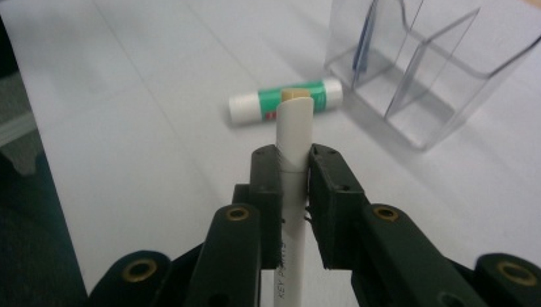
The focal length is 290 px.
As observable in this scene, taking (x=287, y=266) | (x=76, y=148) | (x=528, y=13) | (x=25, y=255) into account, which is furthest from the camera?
(x=76, y=148)

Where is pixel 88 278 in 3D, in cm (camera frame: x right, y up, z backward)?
(-13.0, -8.9, -20.0)

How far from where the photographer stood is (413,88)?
0.201m

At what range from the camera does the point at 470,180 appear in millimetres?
219

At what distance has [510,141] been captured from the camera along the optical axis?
0.234 metres

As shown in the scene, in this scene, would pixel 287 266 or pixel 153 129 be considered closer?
pixel 287 266

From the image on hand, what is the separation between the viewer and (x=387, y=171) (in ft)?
0.742

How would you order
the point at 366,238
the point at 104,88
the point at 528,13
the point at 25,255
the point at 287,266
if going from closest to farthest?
the point at 366,238, the point at 287,266, the point at 528,13, the point at 25,255, the point at 104,88

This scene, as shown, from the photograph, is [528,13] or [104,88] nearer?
[528,13]

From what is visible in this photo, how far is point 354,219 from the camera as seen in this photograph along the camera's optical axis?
7.5 cm

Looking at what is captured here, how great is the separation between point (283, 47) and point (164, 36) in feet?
0.453

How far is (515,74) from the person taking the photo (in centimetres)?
26.8

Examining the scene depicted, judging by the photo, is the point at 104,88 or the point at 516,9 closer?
the point at 516,9

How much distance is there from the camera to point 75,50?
318 millimetres

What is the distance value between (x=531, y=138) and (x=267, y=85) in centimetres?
22.7

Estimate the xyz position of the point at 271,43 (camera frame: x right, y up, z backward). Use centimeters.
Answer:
(0.2, 11.8, -30.6)

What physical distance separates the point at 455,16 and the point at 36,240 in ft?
1.194

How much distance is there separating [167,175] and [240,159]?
6.3 cm

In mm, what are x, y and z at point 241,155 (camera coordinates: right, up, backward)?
(-24, -2, -241)

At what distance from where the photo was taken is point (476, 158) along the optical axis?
22.8 centimetres

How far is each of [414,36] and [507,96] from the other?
0.490 ft

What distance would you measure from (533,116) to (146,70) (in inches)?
14.37

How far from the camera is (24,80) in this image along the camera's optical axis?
0.977 feet
